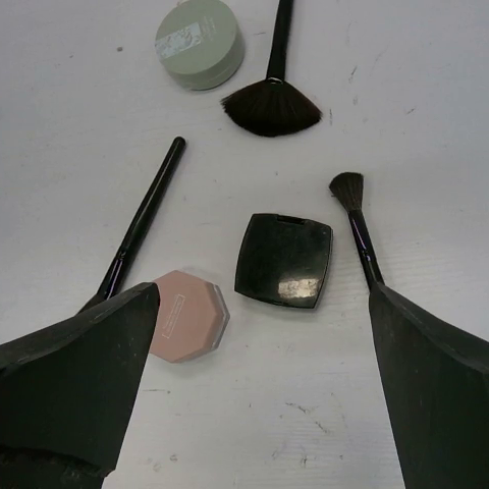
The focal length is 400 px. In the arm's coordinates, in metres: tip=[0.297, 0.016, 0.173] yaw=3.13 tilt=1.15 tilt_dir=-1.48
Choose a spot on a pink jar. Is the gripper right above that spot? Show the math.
Pink jar: pixel (185, 316)
Spot straight below the gripper: (318, 325)
Offset right in the image ~ -0.092 m
Offset up in the image ~ 0.004 m
Image right, in the arm's axes = (cos(yaw), sin(yaw)) = (cos(3.13), sin(3.13)) = (-1.000, 0.012)
Image up, in the arm's axes = (-sin(yaw), cos(yaw)) = (-0.012, -1.000)
Move = offset right * image right + offset up * image up = -0.092 * (-1.000, 0.012) + 0.004 * (-0.012, -1.000) = (0.092, -0.005) m
Target = tip + move = (0.297, 0.016) + (0.092, -0.005) = (0.389, 0.011) m
Distance to move = sqrt(0.092**2 + (-0.005)**2) = 0.092 m
Lined up (within 0.02 m)? 0.092 >= 0.02, so no
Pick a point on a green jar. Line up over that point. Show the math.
Green jar: pixel (199, 43)
Spot straight below the gripper: (318, 325)
Offset right in the image ~ -0.094 m
Offset up in the image ~ 0.235 m
Image right, in the arm's axes = (cos(yaw), sin(yaw)) = (cos(3.13), sin(3.13)) = (-1.000, 0.012)
Image up, in the arm's axes = (-sin(yaw), cos(yaw)) = (-0.012, -1.000)
Move = offset right * image right + offset up * image up = -0.094 * (-1.000, 0.012) + 0.235 * (-0.012, -1.000) = (0.091, -0.236) m
Target = tip + move = (0.297, 0.016) + (0.091, -0.236) = (0.388, -0.220) m
Distance to move = sqrt(0.091**2 + (-0.236)**2) = 0.253 m
Lined up before moving (within 0.02 m)? 0.253 >= 0.02, so no
